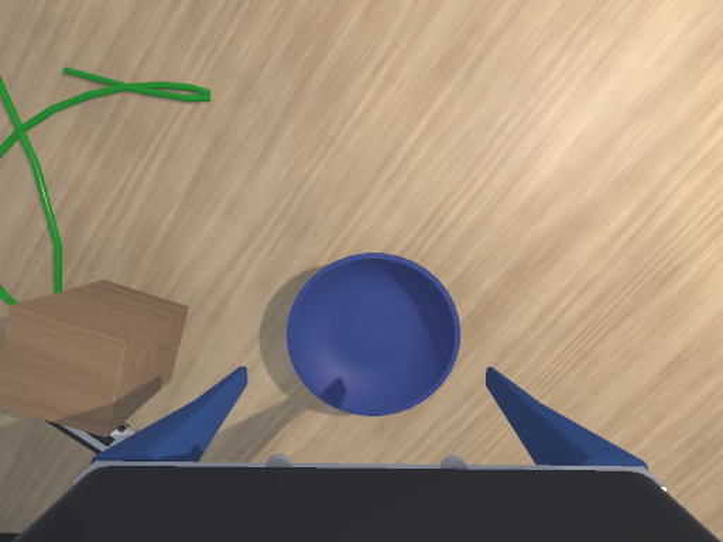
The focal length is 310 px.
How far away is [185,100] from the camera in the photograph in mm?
165

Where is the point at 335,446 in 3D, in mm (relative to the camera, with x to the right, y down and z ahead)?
(-18, 118, 208)

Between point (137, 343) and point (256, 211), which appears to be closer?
point (137, 343)

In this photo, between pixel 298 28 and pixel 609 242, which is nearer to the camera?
pixel 298 28

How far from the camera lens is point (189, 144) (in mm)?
171

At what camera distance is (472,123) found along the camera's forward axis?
0.17 m

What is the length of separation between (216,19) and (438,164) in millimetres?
137

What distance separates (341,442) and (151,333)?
13.4cm

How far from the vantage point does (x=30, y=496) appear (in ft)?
0.71

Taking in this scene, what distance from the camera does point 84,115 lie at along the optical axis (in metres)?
0.17

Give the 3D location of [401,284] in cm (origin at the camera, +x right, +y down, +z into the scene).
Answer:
(2.3, 0.8, 18.0)

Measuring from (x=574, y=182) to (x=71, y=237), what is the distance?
29.1 centimetres

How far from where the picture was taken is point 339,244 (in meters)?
0.18

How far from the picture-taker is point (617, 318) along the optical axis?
0.19 m

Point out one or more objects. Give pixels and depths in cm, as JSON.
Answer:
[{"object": "bowl", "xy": [373, 333], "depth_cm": 18.8}, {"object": "cube", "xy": [89, 354], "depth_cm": 14.0}]

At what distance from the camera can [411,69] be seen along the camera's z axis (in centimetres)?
16.3

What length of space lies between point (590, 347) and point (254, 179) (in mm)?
227
